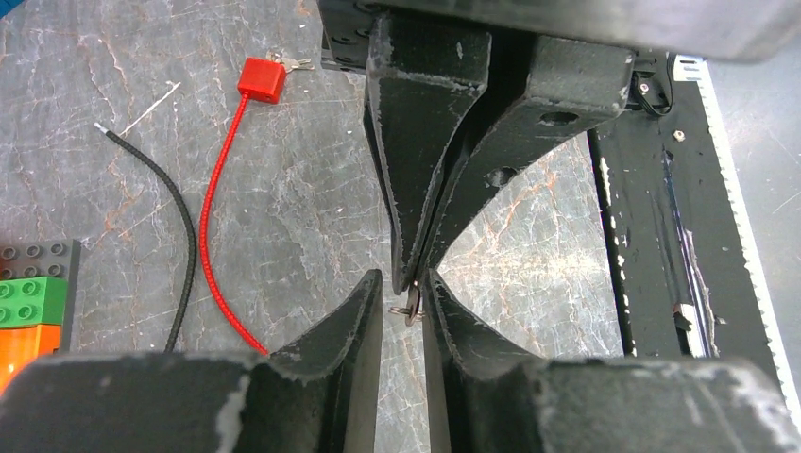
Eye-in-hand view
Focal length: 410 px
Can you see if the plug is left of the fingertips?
yep

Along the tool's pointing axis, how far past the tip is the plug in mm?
238 mm

